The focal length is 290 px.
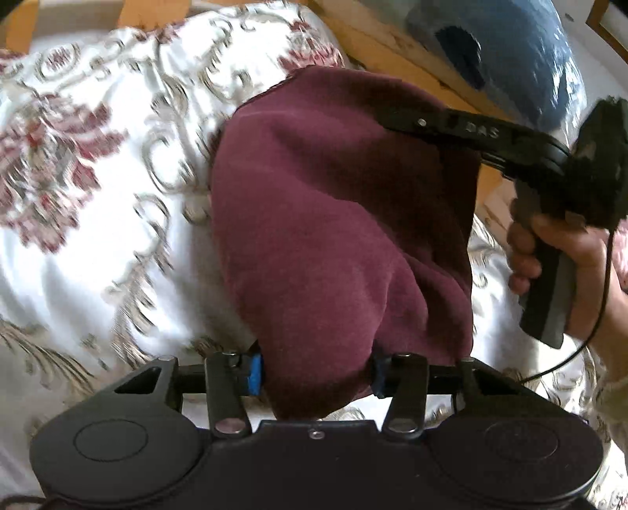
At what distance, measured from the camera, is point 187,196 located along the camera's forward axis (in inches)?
9.11

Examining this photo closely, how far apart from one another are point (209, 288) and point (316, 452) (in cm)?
17.0

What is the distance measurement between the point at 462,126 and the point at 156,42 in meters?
0.378

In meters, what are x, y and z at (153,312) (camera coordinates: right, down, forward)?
(-0.106, 0.027, 0.169)

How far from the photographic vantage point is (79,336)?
0.445 feet

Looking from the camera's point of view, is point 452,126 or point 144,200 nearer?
point 452,126

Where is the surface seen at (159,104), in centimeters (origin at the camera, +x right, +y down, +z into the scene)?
(-15.6, -16.4, 22.7)

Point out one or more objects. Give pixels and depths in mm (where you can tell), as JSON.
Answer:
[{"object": "white bedspread", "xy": [98, 235], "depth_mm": 174}, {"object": "dark maroon cloth", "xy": [330, 220]}]

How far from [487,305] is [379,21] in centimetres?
52.2

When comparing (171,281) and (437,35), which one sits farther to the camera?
(437,35)

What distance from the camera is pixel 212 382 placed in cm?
8.1

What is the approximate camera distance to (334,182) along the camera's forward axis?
18.0cm

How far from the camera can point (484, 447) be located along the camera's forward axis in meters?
0.048

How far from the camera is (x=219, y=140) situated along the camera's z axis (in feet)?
0.885

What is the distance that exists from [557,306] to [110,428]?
0.806 feet

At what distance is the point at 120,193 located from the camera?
19.5cm

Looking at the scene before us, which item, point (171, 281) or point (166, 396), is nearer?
point (166, 396)

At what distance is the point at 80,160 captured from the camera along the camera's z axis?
16.8cm
